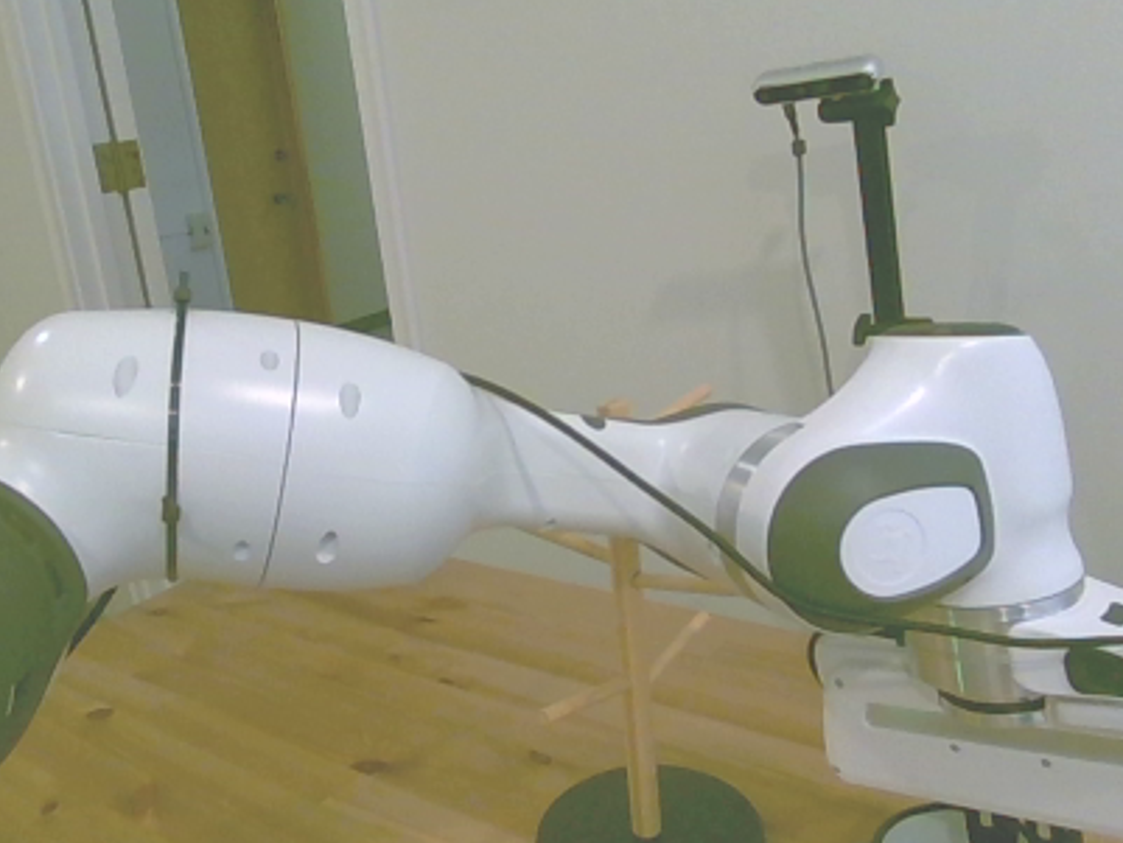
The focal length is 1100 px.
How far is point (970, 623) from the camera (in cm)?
51.6
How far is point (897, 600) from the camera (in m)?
0.47
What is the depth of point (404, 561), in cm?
42.3
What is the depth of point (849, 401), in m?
0.50
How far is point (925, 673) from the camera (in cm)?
54.6
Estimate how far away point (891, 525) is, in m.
0.47
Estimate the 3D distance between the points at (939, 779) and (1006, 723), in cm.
5.2
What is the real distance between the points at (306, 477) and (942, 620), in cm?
32.2
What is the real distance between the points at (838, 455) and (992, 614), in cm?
11.8
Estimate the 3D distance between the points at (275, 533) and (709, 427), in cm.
25.5
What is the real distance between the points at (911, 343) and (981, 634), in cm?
14.1
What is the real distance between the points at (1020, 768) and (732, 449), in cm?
21.5
